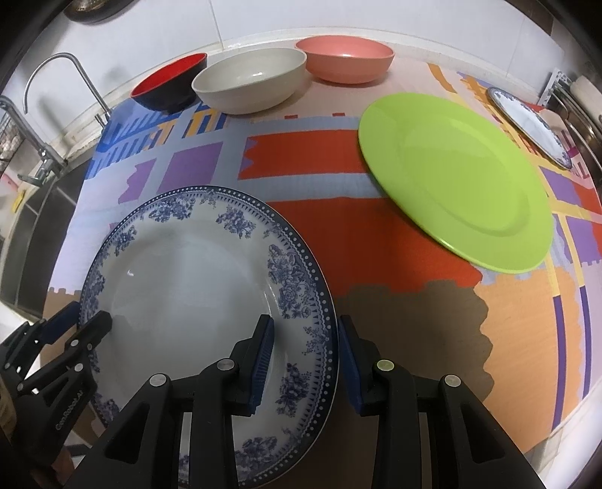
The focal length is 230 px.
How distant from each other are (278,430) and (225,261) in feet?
0.352

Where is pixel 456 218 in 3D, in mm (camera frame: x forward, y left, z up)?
(144, -112, 30)

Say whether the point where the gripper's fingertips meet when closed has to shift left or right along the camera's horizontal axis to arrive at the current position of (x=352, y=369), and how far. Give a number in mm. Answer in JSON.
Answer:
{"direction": "right", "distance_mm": 17}

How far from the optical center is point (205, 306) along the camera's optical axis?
0.447ft

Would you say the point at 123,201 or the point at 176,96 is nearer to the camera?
the point at 123,201

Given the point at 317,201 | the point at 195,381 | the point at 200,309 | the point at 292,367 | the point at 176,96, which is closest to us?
the point at 195,381

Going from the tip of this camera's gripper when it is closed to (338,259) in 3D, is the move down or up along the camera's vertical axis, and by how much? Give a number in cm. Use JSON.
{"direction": "up", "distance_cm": 3.6}

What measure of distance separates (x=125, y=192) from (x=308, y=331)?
24.3cm

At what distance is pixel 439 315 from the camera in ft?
0.422

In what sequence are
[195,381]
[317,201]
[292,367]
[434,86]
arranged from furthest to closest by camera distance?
[434,86], [317,201], [292,367], [195,381]

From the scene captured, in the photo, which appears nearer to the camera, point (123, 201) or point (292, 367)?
point (292, 367)

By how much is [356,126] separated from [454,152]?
4.04 inches

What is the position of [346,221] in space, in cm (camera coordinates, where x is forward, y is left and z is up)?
(15.8, -2.9, 2.6)

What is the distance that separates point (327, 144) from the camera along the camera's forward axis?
0.190 metres

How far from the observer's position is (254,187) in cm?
17.6

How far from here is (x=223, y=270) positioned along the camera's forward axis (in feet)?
0.468

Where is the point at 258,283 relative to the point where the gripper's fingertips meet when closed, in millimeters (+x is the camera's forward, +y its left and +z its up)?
(5, 28, 22)

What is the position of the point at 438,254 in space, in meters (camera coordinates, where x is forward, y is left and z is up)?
(0.144, -0.095, 0.004)

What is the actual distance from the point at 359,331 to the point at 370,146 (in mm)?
136

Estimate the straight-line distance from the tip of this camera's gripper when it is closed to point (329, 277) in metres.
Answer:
0.033

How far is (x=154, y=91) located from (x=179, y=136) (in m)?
0.077

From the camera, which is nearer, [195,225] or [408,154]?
[195,225]

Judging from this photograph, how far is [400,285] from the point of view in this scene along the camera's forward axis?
0.455 feet

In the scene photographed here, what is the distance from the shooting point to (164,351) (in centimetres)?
12.8

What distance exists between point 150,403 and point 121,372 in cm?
12.1

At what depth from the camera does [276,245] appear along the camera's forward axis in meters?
0.134

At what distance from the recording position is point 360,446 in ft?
0.335
